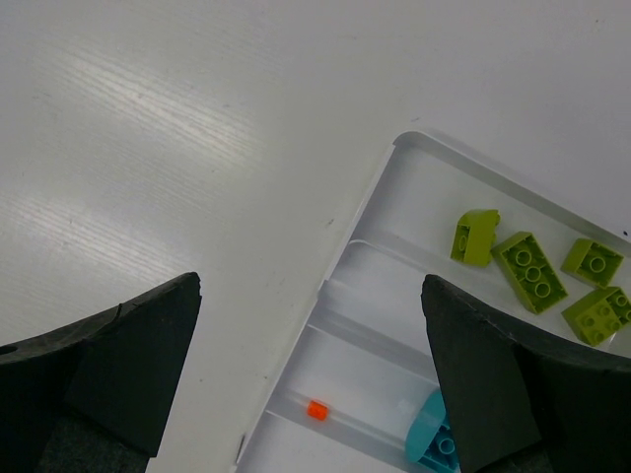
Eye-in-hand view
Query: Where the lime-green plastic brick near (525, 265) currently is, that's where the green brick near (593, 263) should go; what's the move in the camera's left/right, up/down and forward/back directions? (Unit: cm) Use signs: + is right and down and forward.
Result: (-6.2, +0.1, -0.7)
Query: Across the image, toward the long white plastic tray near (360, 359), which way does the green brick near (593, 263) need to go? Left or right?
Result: left
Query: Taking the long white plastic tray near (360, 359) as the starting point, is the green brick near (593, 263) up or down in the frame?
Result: up
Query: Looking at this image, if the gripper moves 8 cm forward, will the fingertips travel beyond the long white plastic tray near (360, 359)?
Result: yes
